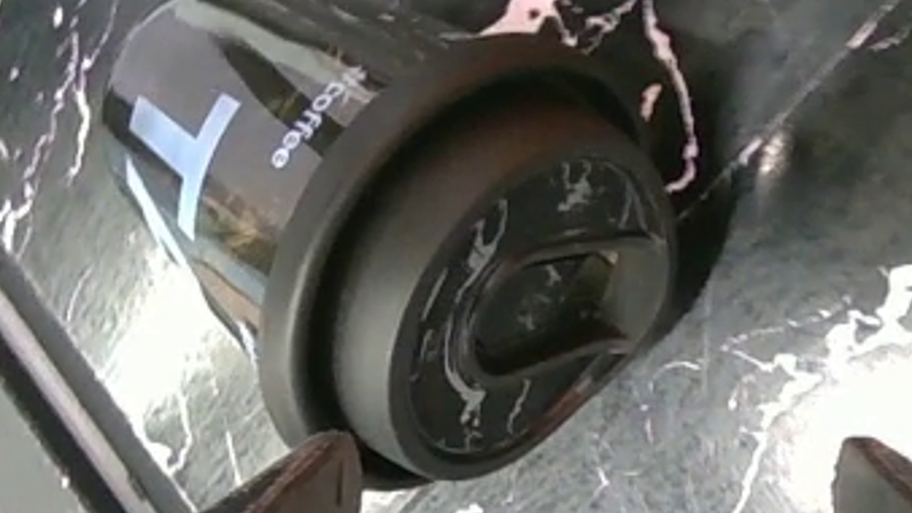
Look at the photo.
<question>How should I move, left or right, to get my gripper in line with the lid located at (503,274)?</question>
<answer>left</answer>
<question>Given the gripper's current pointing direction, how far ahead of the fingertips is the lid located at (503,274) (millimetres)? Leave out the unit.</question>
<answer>36</answer>
